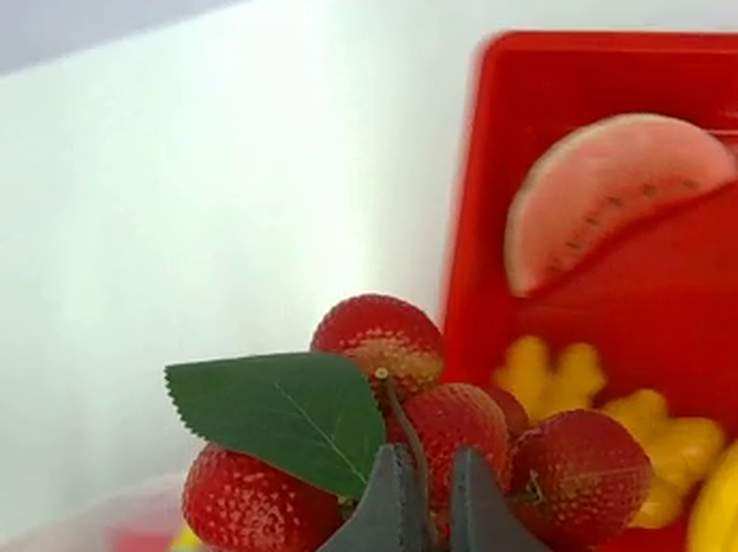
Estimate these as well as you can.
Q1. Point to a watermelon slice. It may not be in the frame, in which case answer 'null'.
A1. column 610, row 189

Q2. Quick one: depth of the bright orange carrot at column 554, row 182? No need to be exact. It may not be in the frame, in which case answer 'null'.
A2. null

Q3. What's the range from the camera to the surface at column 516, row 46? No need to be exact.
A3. 19 inches.

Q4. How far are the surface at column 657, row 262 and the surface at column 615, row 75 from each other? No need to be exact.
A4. 4 inches.

